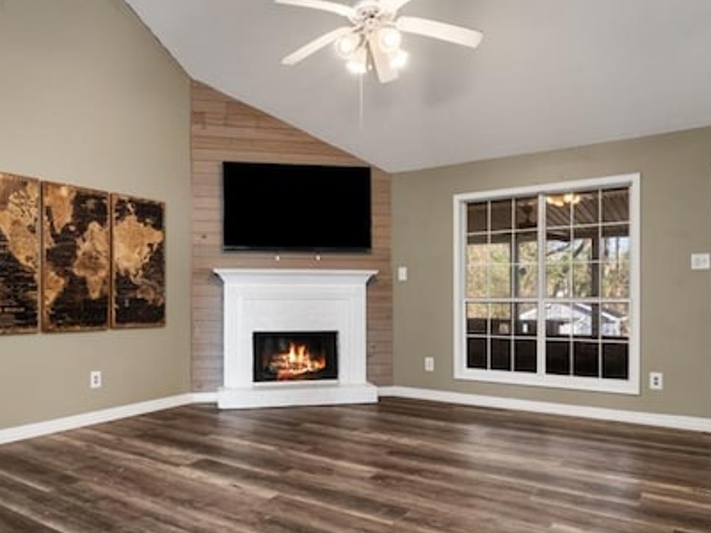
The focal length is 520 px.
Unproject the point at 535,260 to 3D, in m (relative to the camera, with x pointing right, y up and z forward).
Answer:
(1.73, 0.04, 5.18)

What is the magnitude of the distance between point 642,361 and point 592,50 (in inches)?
99.5

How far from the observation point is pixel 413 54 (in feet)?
14.6

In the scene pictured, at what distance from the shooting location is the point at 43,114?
4065 mm

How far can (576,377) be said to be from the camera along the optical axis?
481 cm

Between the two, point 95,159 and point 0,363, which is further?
point 95,159

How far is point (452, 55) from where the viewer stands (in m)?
4.40

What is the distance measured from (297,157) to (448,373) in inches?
108

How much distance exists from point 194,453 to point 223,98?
3.62m

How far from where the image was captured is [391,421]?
4.42 meters

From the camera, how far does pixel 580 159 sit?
16.1 ft

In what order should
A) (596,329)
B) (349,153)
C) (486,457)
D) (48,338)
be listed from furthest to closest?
(349,153) → (596,329) → (48,338) → (486,457)

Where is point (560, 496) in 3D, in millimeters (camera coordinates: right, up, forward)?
(1072, -1213, 2704)

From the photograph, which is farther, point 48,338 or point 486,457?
point 48,338

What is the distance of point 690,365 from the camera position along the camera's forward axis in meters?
4.32

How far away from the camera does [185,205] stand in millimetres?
5222

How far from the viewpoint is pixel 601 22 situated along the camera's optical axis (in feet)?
12.5

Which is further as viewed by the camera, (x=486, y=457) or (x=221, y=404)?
(x=221, y=404)

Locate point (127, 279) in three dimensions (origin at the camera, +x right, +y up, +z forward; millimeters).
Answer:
(-2043, -129, 4605)

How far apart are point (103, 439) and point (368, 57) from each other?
10.7 feet

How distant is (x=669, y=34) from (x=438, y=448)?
127 inches

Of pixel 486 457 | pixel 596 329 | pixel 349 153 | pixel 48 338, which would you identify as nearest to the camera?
pixel 486 457

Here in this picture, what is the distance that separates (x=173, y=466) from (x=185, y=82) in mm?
3807
